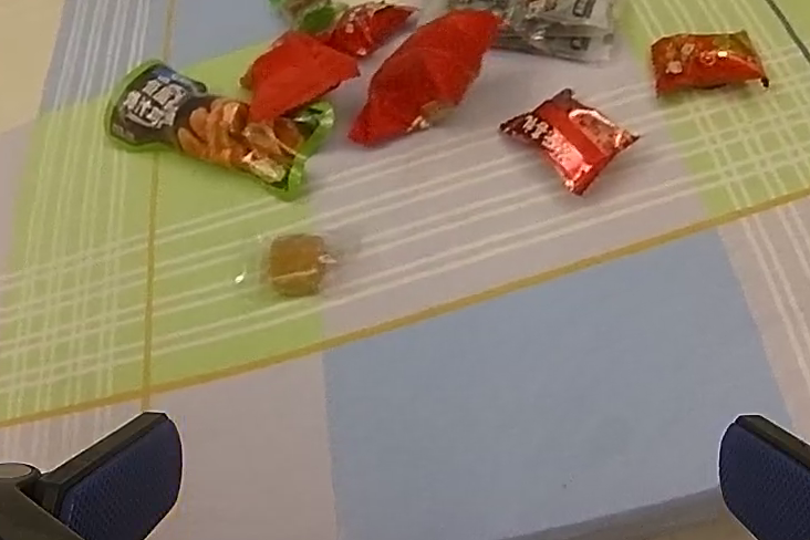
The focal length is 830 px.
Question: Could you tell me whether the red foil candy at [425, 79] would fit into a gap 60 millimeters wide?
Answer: yep

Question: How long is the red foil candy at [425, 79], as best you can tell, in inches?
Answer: 2.9

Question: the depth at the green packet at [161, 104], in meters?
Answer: 0.358

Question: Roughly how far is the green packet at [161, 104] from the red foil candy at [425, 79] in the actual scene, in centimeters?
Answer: 12.9

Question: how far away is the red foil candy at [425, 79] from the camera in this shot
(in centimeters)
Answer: 31.6

